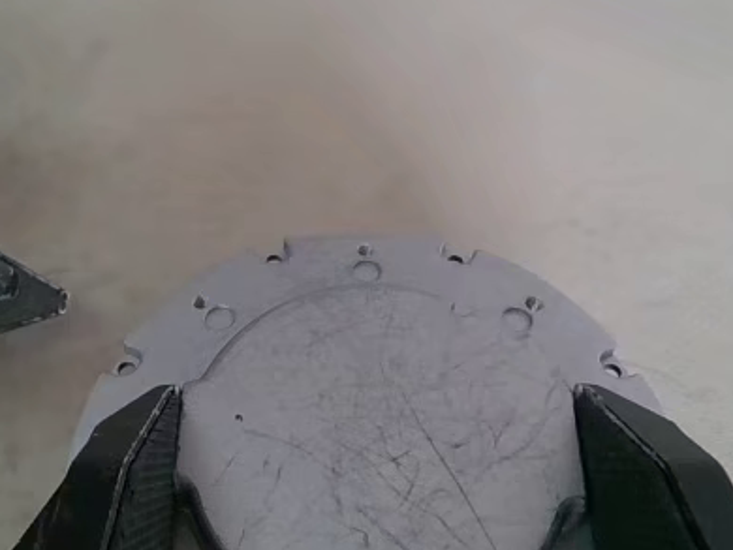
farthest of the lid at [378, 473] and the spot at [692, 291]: The spot at [692, 291]
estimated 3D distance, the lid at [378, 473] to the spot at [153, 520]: 3.0 cm
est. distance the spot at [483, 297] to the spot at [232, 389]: 4.2 cm
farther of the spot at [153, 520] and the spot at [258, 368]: The spot at [258, 368]
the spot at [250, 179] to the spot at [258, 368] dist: 9.3 cm
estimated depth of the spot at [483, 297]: 11.8 cm
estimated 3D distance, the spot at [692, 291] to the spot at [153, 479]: 12.6 cm
